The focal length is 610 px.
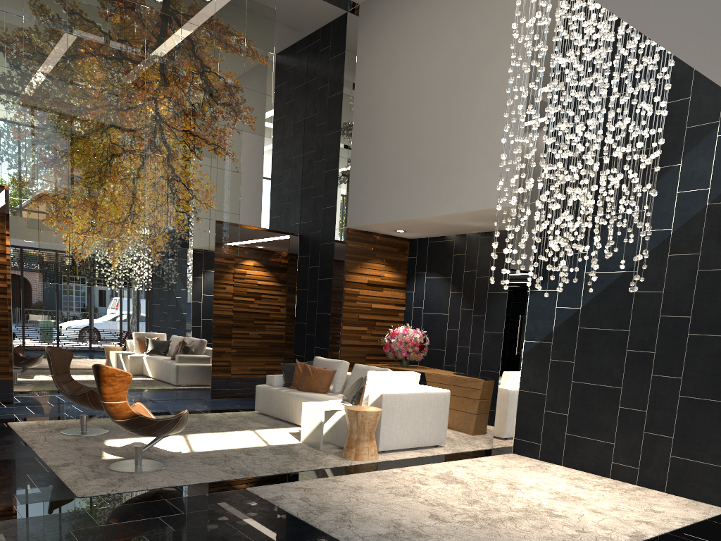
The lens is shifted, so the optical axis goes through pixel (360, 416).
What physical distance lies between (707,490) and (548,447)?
1660 millimetres

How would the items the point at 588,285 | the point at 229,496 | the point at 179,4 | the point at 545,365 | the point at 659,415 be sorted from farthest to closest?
the point at 179,4 > the point at 545,365 > the point at 588,285 > the point at 659,415 > the point at 229,496

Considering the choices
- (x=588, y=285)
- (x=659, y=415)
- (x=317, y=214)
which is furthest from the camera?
(x=317, y=214)

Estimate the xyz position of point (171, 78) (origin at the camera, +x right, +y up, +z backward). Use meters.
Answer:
(-2.43, 4.35, -7.81)

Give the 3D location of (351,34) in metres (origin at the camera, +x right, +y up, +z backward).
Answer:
(-0.13, 5.66, -9.00)

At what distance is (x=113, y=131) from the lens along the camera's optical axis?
7500 millimetres

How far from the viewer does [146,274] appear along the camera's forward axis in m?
8.02

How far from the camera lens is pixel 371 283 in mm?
9737

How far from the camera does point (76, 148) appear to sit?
23.9ft

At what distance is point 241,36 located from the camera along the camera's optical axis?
27.2ft

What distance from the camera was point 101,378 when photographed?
16.1 feet

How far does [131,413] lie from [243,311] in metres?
8.45

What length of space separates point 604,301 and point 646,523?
2418 millimetres

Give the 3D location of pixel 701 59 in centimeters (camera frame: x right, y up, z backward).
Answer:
(170, 178, -303)

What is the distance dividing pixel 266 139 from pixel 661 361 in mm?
7108

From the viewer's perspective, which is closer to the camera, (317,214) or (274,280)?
(317,214)

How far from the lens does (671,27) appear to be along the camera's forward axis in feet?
8.98

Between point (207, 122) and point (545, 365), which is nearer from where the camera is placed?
point (545, 365)

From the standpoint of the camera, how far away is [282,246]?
1246cm

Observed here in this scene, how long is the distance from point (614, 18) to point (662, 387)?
10.1 feet

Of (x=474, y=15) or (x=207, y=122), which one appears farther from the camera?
(x=207, y=122)

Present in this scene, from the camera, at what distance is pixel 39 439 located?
6.18m

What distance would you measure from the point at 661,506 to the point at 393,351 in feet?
16.2
